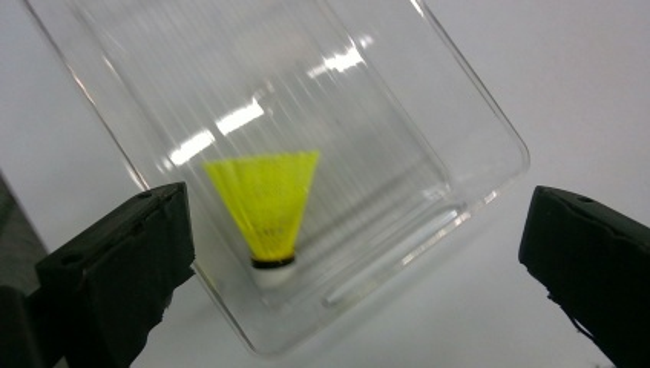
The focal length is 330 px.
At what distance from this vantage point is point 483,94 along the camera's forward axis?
0.244 m

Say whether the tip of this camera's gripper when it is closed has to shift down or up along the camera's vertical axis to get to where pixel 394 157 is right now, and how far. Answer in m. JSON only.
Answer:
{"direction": "up", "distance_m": 0.026}

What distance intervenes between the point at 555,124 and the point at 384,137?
0.134 m

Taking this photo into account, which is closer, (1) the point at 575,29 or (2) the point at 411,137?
(2) the point at 411,137

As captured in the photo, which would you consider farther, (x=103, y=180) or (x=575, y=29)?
(x=575, y=29)

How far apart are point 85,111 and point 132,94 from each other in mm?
31

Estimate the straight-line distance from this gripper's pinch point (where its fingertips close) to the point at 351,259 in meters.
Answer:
0.113

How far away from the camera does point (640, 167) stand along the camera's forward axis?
0.252 meters

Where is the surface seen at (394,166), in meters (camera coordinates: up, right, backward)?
(0.012, 0.048, -0.229)

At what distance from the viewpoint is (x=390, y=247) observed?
0.729 ft

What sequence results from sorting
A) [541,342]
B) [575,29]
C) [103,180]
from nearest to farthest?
1. [103,180]
2. [541,342]
3. [575,29]

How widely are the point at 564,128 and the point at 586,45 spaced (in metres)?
0.073

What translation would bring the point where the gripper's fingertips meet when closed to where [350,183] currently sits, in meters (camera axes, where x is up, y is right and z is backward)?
(0.008, 0.007, -0.110)

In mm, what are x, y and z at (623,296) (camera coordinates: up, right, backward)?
(-22, 57, -64)

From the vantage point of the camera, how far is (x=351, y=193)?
0.732 ft

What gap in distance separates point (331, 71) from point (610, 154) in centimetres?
22.0

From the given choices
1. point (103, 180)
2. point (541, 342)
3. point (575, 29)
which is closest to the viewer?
point (103, 180)

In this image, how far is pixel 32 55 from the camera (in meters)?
0.211

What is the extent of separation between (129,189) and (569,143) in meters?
0.311

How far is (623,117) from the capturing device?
25.5cm

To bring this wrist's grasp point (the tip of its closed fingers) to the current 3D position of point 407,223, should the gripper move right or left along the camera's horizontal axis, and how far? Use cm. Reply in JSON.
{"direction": "right", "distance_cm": 4.6}

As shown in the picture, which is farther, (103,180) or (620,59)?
(620,59)

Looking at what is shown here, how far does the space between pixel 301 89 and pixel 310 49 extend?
0.100 feet

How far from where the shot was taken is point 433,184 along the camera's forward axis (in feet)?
0.757

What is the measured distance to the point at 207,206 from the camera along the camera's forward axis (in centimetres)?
21.2

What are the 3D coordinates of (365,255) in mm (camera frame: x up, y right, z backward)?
(-47, 27, -220)

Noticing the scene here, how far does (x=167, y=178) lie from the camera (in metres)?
0.211
